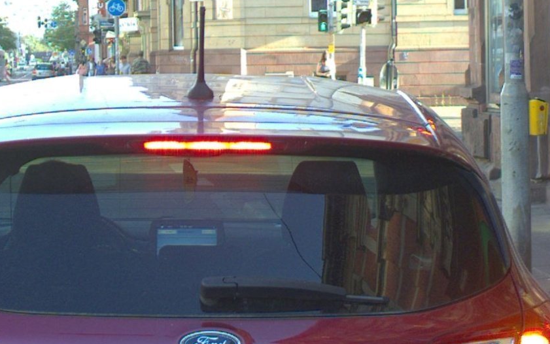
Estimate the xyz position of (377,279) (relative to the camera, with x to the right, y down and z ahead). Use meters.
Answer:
(0.20, 0.21, 4.43)

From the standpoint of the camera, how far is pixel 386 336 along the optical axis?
4142 mm

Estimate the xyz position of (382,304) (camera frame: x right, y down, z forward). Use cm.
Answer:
(20, 25, 427)

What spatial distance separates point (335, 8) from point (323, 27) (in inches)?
26.8

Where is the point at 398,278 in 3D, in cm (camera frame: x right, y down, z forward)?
(24, 20, 431)

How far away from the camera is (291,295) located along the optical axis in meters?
4.23

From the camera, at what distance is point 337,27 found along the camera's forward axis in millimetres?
62695

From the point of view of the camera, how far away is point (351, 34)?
6086 centimetres

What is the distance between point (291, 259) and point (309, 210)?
19 centimetres

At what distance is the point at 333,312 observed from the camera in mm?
4192

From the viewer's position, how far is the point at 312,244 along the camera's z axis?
169 inches

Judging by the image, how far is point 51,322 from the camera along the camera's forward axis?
4.30 m

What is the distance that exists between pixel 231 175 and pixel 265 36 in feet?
192

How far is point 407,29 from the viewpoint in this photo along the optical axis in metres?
62.7

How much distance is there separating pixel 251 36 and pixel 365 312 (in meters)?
58.8

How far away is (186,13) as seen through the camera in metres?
69.6
